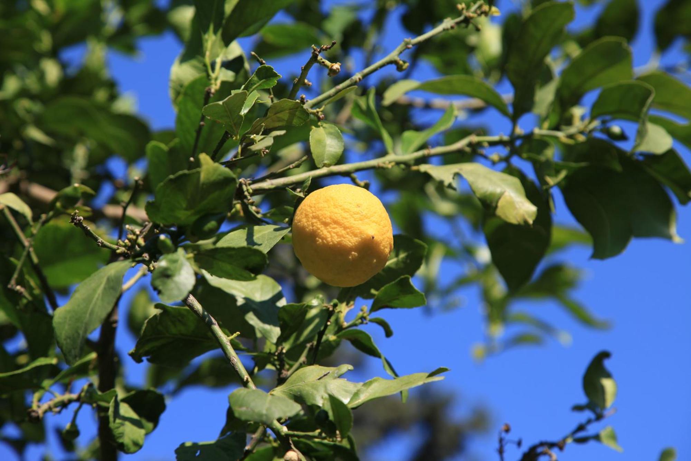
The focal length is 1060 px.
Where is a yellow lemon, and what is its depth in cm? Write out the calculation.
Location: (342, 234)
Endpoints: (314, 191), (369, 277)
Apparent size = sqrt((369 - 314)^2 + (277 - 191)^2) = 102 px
True size: about 6.4 cm
Distance from the camera = focal length * true size / apparent size = 1060 * 6.4 / 102 = 66.5 cm
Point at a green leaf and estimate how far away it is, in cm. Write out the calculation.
Location: (449, 89)
Endpoints: (388, 87), (500, 95)
Apparent size = sqrt((500 - 388)^2 + (95 - 87)^2) = 112 px
True size: about 9.2 cm
Distance from the camera = focal length * true size / apparent size = 1060 * 9.2 / 112 = 87.1 cm
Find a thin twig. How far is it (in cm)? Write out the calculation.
Location: (201, 120)
Endpoints: (192, 158), (209, 86)
Apparent size = sqrt((209 - 192)^2 + (158 - 86)^2) = 74 px
True size: about 4.9 cm
Distance from the camera = focal length * true size / apparent size = 1060 * 4.9 / 74 = 70.2 cm
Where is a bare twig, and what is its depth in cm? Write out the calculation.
Location: (308, 66)
Endpoints: (288, 98), (333, 40)
Apparent size = sqrt((333 - 288)^2 + (98 - 40)^2) = 73 px
True size: about 4.4 cm
Distance from the camera = focal length * true size / apparent size = 1060 * 4.4 / 73 = 63.9 cm
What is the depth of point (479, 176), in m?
0.745
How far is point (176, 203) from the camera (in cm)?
60.1
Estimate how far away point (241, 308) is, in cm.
73.0
